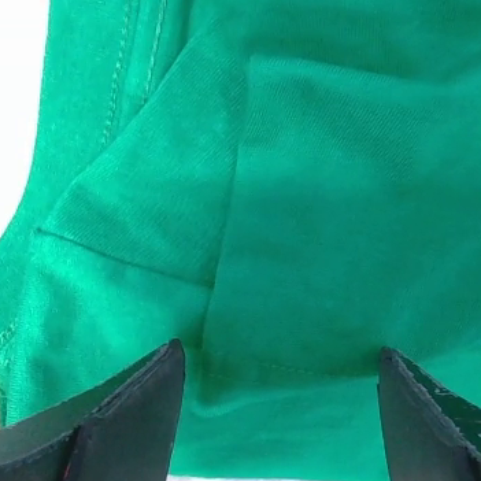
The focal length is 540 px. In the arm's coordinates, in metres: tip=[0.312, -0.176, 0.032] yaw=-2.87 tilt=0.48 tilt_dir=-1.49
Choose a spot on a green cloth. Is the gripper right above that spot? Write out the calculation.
Green cloth: pixel (469, 166)
Where the gripper would land: (277, 337)
Gap right in the image ≈ 0.051 m
Gap up in the image ≈ 0.050 m
Image right, in the arm's axes = (cos(yaw), sin(yaw)) = (cos(-2.87), sin(-2.87)) = (-0.963, -0.268)
Image up, in the arm's axes = (-sin(yaw), cos(yaw)) = (0.268, -0.963)
Move = gap right × image right + gap up × image up = 0.051 × (-0.963, -0.268) + 0.050 × (0.268, -0.963) = (-0.036, -0.062) m
Goal = tip + move = (0.312, -0.176) + (-0.036, -0.062) = (0.276, -0.238) m
Distance to move = √((-0.036)² + (-0.062)²) = 0.072 m
Lined up (within 0.02 m)? 0.072 ≥ 0.02, so no
